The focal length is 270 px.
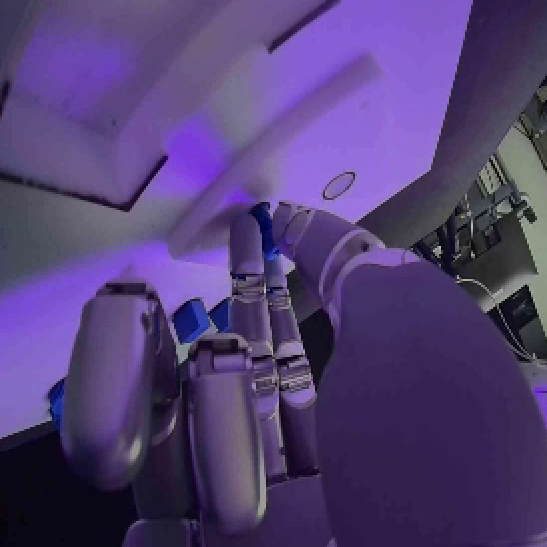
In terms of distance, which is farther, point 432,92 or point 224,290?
point 224,290

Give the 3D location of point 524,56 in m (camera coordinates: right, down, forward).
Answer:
(0.161, -0.132, 0.112)

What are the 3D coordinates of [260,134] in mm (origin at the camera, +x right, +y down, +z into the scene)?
(-6, -42, 100)

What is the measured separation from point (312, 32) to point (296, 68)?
0.038ft

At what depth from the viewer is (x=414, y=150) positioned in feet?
0.57

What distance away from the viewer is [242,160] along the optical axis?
105 mm

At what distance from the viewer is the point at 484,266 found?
3.756ft

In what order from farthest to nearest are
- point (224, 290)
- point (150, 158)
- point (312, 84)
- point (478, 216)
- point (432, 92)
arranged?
1. point (478, 216)
2. point (224, 290)
3. point (432, 92)
4. point (312, 84)
5. point (150, 158)

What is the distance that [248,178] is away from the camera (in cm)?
11.0

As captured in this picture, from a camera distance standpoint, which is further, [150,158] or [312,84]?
[312,84]

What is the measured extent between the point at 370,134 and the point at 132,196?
0.360 ft

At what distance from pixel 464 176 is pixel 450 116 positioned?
8.05 inches

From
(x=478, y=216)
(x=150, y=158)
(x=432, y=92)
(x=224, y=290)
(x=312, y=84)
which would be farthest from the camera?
(x=478, y=216)

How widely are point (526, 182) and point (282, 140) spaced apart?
3351 millimetres

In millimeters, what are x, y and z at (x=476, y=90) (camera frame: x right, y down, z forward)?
(129, -107, 135)

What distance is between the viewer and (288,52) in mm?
75

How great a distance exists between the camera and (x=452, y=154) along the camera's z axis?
21.9 cm

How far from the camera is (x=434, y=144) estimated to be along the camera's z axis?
0.581 ft

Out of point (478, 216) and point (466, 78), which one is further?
point (478, 216)

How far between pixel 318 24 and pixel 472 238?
152.8cm

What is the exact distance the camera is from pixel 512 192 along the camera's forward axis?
1046 mm

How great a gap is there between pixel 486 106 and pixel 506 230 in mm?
1431

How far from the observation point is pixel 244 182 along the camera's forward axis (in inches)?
4.36
